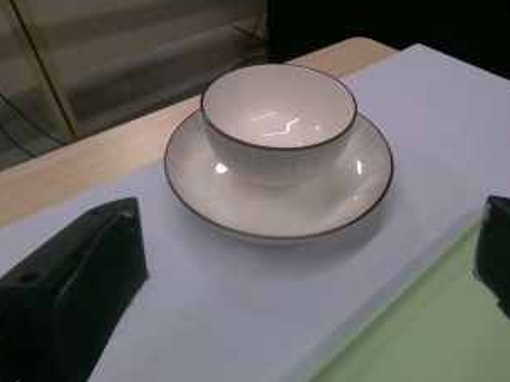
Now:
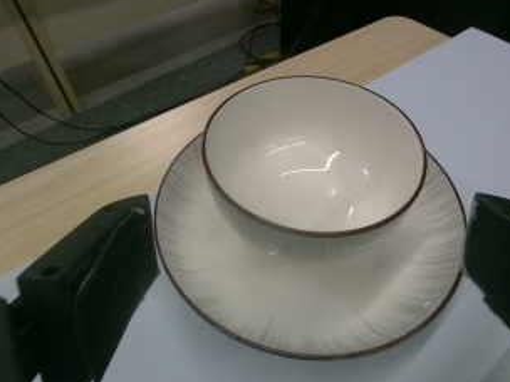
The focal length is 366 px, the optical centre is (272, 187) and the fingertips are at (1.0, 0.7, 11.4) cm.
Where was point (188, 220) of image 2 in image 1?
[190, 169]
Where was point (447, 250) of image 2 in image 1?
[379, 180]
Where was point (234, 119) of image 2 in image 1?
[224, 95]
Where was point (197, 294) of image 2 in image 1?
[198, 208]
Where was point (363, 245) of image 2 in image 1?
[316, 168]
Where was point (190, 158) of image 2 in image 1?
[190, 126]
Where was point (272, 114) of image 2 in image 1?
[252, 92]
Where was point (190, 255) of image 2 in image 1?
[192, 189]
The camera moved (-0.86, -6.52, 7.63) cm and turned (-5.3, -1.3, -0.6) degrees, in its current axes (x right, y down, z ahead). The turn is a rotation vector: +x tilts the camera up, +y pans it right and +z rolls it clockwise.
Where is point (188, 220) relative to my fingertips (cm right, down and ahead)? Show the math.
In image 1: (190, 169)
Lens distortion: small
With the camera's turn undone = (190, 169) rotated by (5.3, 1.3, 0.6) degrees = (198, 134)
Disparity in y = 134 - 220 = -86 px
Pixels from centre = 134 - 187 = -53 px
Depth = (focal length · move down - pixels from centre · move ahead) / disparity = (366 · (-6.52) - (-53) · 7.63) / (-86) = (-2386.32 - (-404.39)) / (-86) = -1981.93 / (-86) = 23.0 cm
Right of the camera = (x - centre x) · depth / focal length = (188 - 272) · 23.0 / 366 = -5.3 cm
Down from the camera = (y - centre y) · depth / focal length = (220 - 187) · 23.0 / 366 = 2.1 cm
From the fingertips = (right, down, depth) - fingertips = (-5.3, 2.1, 23.0) - (1.0, 0.7, 11.4) = (-6.3, 1.4, 11.6) cm
Between the fingers? no
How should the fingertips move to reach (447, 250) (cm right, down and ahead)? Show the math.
In image 1: (379, 180)
Lens distortion: small
With the camera's turn undone = (379, 180) rotated by (5.3, 1.3, 0.6) degrees = (389, 147)
Disparity in y = 147 - 250 = -103 px
Pixels from centre = 147 - 187 = -40 px
Depth = (focal length · move down - pixels from centre · move ahead) / disparity = (366 · (-6.52) - (-40) · 7.63) / (-103) = (-2386.32 - (-305.2)) / (-103) = -2081.12 / (-103) = 20.2 cm
Right of the camera = (x - centre x) · depth / focal length = (447 - 272) · 20.2 / 366 = 9.7 cm
Down from the camera = (y - centre y) · depth / focal length = (250 - 187) · 20.2 / 366 = 3.5 cm
From the fingertips = (right, down, depth) - fingertips = (9.7, 3.5, 20.2) - (1.0, 0.7, 11.4) = (8.7, 2.8, 8.8) cm
Between the fingers? no
